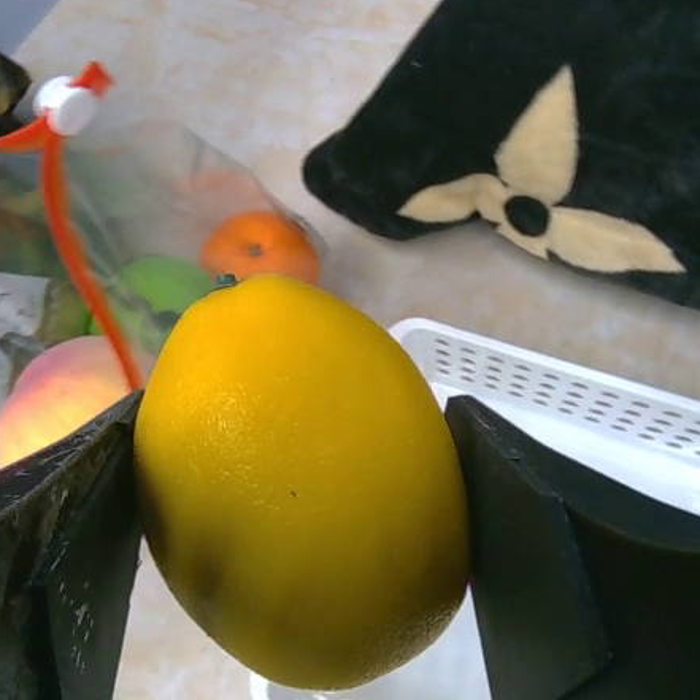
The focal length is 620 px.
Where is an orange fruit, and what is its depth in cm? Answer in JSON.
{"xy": [251, 243], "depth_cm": 34.9}
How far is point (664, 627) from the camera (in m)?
0.06
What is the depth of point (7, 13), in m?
0.66
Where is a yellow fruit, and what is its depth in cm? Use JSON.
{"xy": [300, 473], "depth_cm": 10.1}
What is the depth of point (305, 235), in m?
0.38
